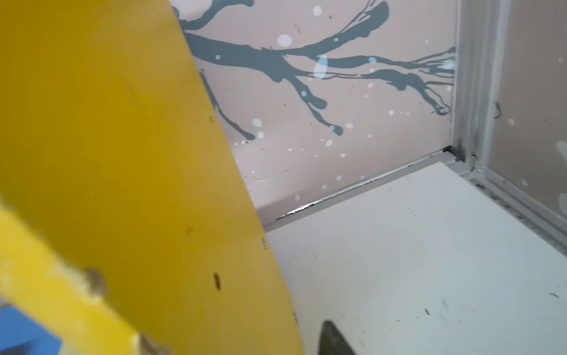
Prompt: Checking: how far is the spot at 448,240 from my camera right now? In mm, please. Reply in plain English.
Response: The spot at 448,240 has a depth from the camera of 398 millimeters.

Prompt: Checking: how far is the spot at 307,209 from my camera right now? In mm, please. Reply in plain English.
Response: The spot at 307,209 has a depth from the camera of 521 millimeters.

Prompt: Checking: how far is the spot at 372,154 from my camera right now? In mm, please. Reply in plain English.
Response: The spot at 372,154 has a depth from the camera of 517 millimeters.

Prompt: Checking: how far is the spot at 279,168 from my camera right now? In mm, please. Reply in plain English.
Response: The spot at 279,168 has a depth from the camera of 487 millimeters.

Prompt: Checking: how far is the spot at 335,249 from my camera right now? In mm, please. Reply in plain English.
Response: The spot at 335,249 has a depth from the camera of 428 millimeters.

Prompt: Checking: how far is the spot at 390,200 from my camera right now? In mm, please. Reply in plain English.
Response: The spot at 390,200 has a depth from the camera of 469 millimeters.

